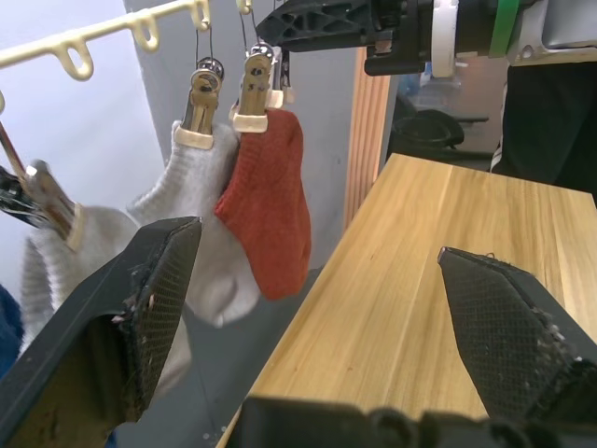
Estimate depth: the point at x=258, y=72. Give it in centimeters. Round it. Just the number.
19
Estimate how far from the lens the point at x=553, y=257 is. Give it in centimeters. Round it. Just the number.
41
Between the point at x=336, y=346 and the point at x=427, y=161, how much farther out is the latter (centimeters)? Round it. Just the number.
24
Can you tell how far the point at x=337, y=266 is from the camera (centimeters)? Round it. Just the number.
42
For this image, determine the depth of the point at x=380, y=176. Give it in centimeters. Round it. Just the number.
56
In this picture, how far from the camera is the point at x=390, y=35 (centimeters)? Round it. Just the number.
19
